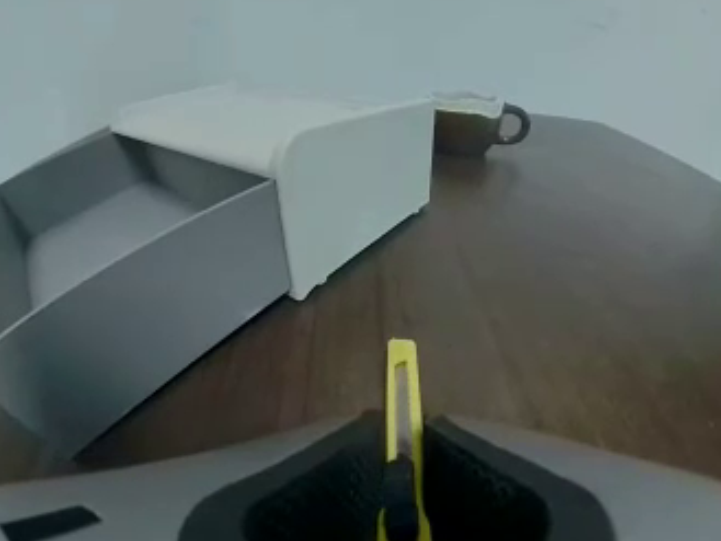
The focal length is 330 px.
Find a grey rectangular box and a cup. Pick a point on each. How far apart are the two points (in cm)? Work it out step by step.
Grey rectangular box: pixel (123, 255), depth ≈ 9.6 cm
Cup: pixel (470, 123), depth ≈ 37.9 cm
Difference in the image plane ≈ 23.4 cm
Depth difference = 37.9 - 9.6 = 28.3 cm
Distance = sqrt(difference in the image plane^2 + depth difference^2) = sqrt(23.4^2 + 28.3^2) = 36.7 cm
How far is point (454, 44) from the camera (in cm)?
69.1
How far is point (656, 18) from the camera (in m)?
0.667
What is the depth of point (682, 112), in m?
0.820
